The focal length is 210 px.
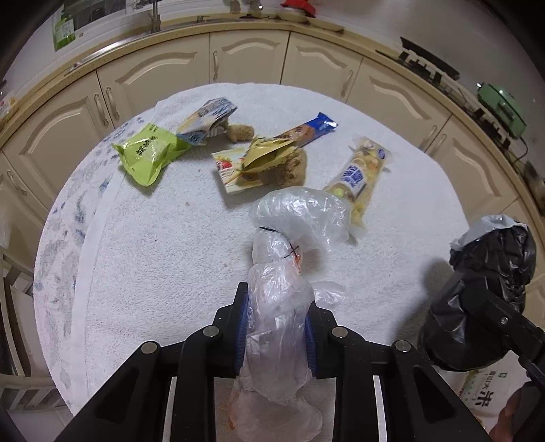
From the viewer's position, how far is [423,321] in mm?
170

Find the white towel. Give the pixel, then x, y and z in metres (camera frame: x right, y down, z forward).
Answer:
[164,257], at (-0.095, 0.017, 0.167)

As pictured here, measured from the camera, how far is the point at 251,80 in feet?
2.626

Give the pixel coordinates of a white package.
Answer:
(483, 395)

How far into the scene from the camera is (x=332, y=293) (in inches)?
5.99

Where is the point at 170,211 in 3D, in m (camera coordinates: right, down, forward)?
(-0.099, -0.026, 0.187)

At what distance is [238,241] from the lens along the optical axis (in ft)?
0.604

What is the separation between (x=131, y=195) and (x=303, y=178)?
18.0 centimetres

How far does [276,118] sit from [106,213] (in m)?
0.257

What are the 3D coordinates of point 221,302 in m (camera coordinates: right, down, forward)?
(-0.040, 0.051, 0.156)

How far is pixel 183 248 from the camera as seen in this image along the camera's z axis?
17.4 centimetres

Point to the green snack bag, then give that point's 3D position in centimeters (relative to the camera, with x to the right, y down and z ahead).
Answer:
(148, 155), at (-13.1, -8.7, 18.2)

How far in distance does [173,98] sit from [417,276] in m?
0.442

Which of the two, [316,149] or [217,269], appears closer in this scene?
[217,269]

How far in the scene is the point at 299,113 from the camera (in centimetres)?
29.2

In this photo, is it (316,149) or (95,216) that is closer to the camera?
(95,216)

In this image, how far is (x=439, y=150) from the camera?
1.852 ft

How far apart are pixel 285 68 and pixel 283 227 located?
1125 millimetres

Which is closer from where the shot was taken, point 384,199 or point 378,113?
point 384,199

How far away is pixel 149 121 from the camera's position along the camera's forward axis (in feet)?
0.811

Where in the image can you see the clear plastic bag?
(277, 315)
